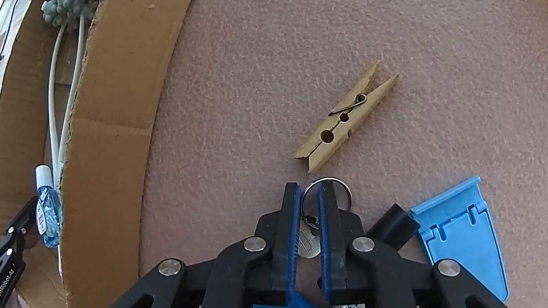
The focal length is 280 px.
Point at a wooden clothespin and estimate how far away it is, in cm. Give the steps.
Location: (356, 106)
Opposite edges: (335, 106), (358, 126)
Apparent size = sqrt((358 - 335)^2 + (126 - 106)^2) = 30 px
Actual size: about 1.3 cm
Depth = focal length * actual size / apparent size = 280 * 1.3 / 30 = 12.1 cm
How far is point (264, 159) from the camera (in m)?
0.13
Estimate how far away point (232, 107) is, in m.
0.14
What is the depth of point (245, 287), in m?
0.06
